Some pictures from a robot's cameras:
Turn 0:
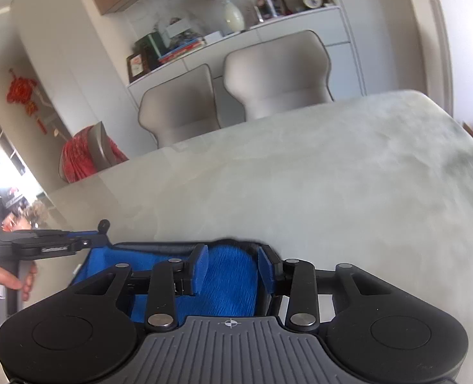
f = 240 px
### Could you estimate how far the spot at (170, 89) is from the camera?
102.9 centimetres

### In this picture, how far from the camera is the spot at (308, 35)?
77.2 centimetres

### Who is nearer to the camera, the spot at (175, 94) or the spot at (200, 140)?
the spot at (200, 140)

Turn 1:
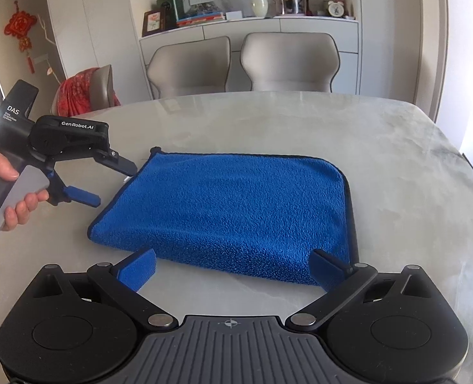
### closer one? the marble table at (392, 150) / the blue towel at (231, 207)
the blue towel

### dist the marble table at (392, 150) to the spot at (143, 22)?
146.8 centimetres

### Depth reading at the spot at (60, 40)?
109.2 centimetres

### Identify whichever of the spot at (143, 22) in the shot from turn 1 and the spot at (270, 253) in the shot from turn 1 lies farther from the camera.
the spot at (143, 22) in the shot from turn 1

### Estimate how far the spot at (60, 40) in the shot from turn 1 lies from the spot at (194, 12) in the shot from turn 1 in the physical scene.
97.6 centimetres

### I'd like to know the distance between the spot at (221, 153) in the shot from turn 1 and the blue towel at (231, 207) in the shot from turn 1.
11.3 centimetres

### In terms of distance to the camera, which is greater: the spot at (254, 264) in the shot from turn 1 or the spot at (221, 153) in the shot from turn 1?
the spot at (221, 153) in the shot from turn 1

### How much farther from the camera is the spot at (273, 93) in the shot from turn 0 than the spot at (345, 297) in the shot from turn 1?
87.6 centimetres

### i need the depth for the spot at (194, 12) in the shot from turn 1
124.1 centimetres

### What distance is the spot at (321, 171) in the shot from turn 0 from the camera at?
28.5 centimetres

